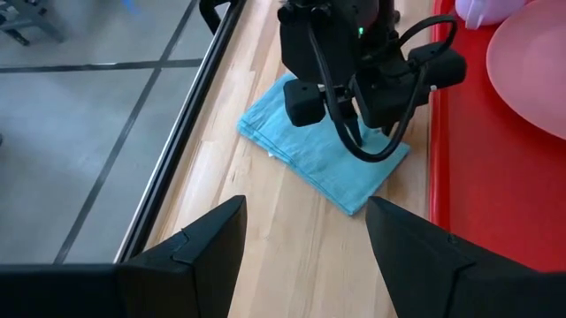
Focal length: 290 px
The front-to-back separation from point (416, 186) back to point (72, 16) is 8.5 ft.
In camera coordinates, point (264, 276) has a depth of 1.1 ft.
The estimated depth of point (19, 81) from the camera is 8.7 ft.
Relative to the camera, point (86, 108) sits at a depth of 7.1 ft.
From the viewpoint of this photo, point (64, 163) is 6.4 ft away.
